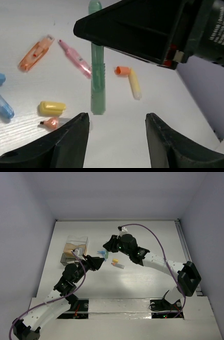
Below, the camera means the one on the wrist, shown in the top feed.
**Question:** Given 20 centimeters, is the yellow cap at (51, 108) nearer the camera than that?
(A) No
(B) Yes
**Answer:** A

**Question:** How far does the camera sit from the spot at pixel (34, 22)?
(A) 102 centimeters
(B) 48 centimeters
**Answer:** B

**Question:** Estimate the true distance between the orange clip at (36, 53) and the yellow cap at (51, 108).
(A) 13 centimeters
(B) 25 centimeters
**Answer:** A

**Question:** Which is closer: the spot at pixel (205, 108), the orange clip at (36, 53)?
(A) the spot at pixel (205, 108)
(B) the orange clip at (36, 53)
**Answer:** B

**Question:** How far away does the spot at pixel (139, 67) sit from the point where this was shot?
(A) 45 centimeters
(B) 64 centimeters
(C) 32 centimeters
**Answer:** B

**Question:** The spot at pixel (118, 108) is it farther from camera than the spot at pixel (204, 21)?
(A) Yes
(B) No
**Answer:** A

